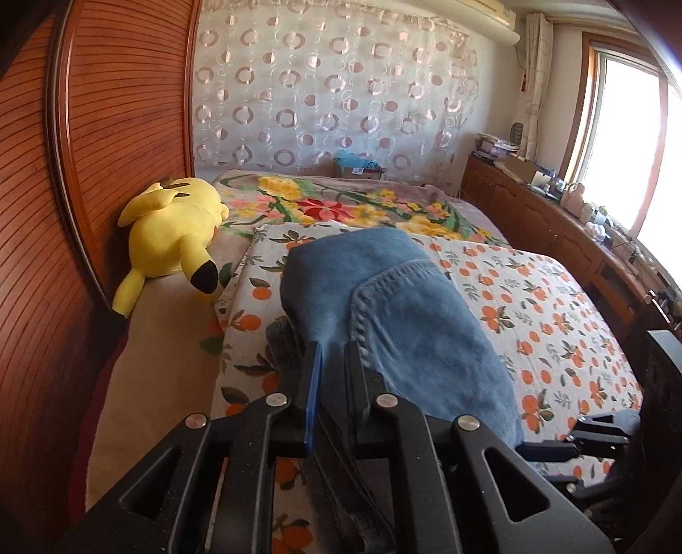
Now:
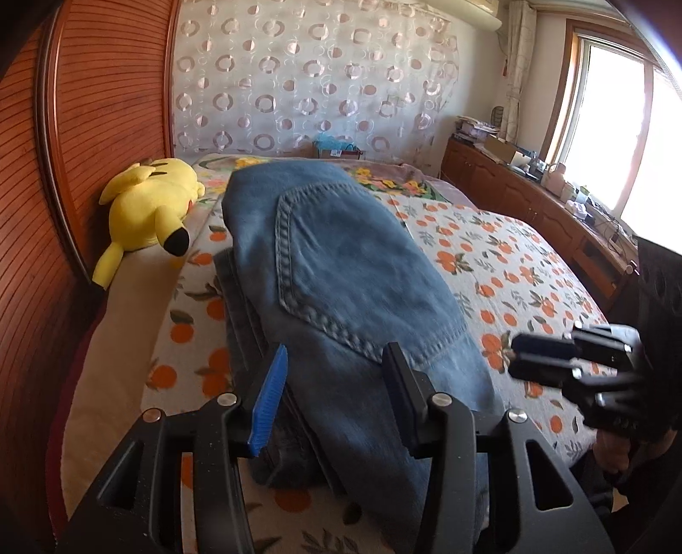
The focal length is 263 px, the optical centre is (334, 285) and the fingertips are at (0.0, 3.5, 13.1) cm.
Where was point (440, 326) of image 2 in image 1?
[500, 423]
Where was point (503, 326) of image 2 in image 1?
[540, 385]
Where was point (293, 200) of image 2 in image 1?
[367, 295]
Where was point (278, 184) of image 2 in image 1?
[350, 273]
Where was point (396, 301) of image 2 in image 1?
[467, 406]
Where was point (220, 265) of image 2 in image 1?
[274, 342]
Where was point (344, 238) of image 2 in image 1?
[419, 336]
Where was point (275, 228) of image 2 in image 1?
[351, 333]
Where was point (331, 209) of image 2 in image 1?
[406, 302]
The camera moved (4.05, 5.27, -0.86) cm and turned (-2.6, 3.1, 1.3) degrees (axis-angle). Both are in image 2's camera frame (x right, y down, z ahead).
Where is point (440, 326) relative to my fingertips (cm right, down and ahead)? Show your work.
Match in image 1: (500, 423)
Lens distortion: too large to triangulate
Estimated depth ≈ 14.3 cm
Right of the camera ≈ 6.2 cm
Down from the camera ≈ 2.4 cm
From the fingertips = (right, down, depth) − fingertips = (6.2, 2.4, 14.3) − (0.0, 3.5, 13.1) = (6.2, -1.1, 1.2) cm
Would the fingertips close on that exact spot? no
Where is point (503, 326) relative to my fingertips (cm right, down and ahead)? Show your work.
Match in image 1: (540, 385)
Lens distortion: too large to triangulate
Estimated depth ≈ 23.6 cm
Right of the camera ≈ 18.0 cm
Down from the camera ≈ 4.4 cm
From the fingertips = (right, down, depth) − fingertips = (18.0, 4.4, 23.6) − (0.0, 3.5, 13.1) = (18.0, 0.9, 10.5) cm
Would the fingertips close on that exact spot? no
